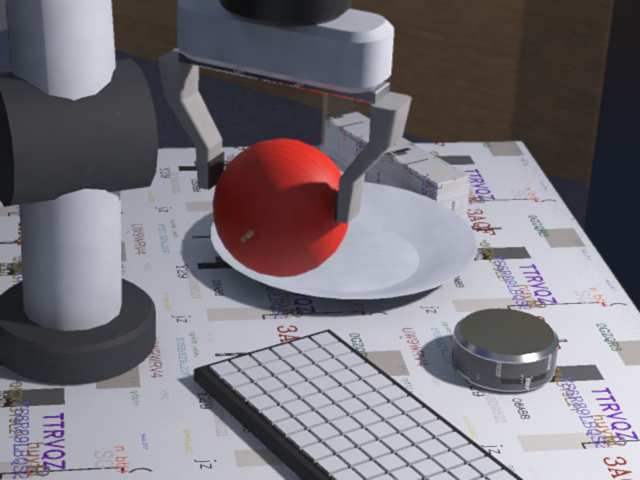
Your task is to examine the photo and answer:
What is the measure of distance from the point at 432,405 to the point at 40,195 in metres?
0.344

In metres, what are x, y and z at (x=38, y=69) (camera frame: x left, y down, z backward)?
(0.207, -0.126, -1.182)

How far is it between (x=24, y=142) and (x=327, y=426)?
30.6 centimetres

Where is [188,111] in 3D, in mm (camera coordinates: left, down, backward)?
(69, -68, -845)

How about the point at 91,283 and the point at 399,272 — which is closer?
the point at 91,283

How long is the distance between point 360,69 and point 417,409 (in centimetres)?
49.4

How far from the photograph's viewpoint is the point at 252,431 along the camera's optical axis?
3.952 ft

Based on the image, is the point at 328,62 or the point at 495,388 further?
the point at 495,388

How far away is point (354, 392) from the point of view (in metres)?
1.237

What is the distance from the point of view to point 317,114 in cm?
429.8

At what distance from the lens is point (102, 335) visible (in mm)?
1262

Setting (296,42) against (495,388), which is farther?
(495,388)

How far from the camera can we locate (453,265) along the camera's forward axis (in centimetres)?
143.6

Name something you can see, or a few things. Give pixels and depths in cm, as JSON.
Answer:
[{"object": "keyboard", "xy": [342, 415], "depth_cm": 120.7}, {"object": "box", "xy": [398, 163], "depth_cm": 158.4}]

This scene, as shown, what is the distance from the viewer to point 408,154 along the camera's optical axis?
1.599 m

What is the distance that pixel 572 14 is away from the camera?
3.817m

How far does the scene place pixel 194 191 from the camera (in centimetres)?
159.4

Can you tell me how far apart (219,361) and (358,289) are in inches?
7.43
